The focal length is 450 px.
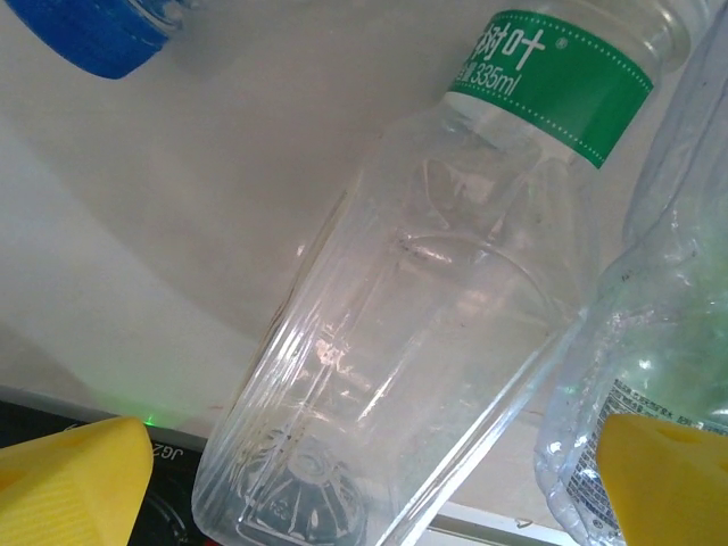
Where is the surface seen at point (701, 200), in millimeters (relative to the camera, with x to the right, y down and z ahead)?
(100, -21, 131)

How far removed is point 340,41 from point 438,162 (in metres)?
0.042

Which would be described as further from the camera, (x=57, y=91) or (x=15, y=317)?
(x=15, y=317)

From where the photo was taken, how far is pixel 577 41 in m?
0.083

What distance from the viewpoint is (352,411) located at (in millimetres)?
158

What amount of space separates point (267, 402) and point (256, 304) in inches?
1.46

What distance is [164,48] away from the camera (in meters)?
0.119

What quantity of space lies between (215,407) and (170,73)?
11.4 centimetres

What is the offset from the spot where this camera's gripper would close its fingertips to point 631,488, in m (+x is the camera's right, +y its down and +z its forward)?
(0.048, 0.005, -0.011)

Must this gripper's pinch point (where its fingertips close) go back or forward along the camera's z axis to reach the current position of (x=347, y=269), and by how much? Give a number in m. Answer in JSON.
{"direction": "forward", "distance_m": 0.049}

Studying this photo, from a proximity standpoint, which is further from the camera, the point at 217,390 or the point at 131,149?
the point at 217,390

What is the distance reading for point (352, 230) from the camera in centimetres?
13.8

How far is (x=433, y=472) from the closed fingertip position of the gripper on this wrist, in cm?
8.9

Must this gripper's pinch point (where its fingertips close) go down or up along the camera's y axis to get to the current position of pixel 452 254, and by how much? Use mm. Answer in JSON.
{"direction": "up", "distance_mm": 41}

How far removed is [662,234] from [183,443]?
7.22 inches

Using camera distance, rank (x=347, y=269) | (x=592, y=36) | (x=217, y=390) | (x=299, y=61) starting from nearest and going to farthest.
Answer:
(x=592, y=36) < (x=299, y=61) < (x=347, y=269) < (x=217, y=390)

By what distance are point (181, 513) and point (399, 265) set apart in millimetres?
130

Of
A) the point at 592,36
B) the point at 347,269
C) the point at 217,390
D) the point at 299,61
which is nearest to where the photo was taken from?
the point at 592,36

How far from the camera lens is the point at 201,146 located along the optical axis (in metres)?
0.129

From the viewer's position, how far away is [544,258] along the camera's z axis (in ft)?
0.451

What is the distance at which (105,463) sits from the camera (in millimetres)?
80

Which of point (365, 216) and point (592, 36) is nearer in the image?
point (592, 36)

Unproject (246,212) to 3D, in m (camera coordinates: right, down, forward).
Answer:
(-0.036, -0.018, 0.136)

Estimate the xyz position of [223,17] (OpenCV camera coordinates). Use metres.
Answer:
(-0.037, -0.067, 0.116)

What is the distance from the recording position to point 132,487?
88 millimetres

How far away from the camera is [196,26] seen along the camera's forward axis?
117 mm
